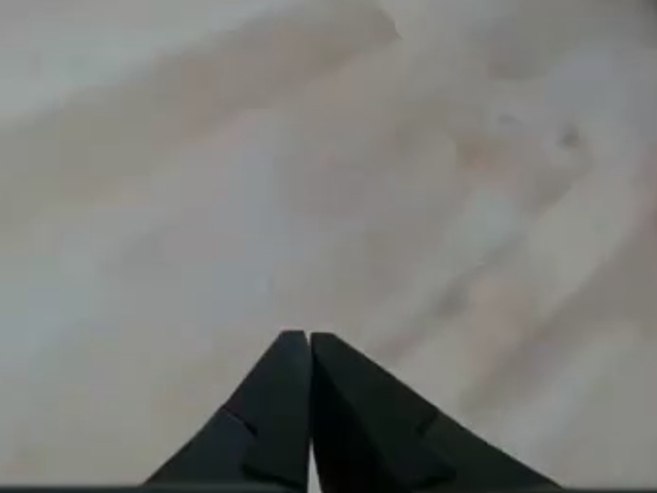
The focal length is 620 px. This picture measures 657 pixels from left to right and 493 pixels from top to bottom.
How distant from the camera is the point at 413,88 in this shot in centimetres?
38.3

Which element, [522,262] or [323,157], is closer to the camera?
[323,157]

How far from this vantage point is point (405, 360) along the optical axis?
318 millimetres

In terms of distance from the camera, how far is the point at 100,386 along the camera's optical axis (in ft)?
0.810

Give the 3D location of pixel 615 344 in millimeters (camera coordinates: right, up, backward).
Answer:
(166, -58, -386)

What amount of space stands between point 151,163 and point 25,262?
0.076 metres

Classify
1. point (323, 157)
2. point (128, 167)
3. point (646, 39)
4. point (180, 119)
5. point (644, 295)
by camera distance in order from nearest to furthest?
point (128, 167) → point (180, 119) → point (323, 157) → point (644, 295) → point (646, 39)

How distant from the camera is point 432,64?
0.397m

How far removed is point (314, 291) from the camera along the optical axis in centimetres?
30.7

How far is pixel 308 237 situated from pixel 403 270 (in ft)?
0.184

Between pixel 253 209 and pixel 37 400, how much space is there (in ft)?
0.438

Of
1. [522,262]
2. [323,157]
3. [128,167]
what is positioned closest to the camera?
[128,167]

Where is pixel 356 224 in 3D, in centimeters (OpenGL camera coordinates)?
(1.3, 1.2, -33.1)

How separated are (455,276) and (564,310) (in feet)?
0.245

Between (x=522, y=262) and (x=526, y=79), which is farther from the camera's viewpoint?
(x=526, y=79)

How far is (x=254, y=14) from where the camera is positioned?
1.145ft

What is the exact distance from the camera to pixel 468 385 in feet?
1.082

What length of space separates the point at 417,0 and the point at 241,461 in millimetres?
398

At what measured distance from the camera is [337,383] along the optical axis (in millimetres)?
86

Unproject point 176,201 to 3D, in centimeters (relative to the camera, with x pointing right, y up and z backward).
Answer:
(-7.3, 2.1, -29.0)

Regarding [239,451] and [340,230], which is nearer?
[239,451]

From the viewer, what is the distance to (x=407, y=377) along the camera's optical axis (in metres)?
0.315

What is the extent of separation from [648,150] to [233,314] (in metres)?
0.334
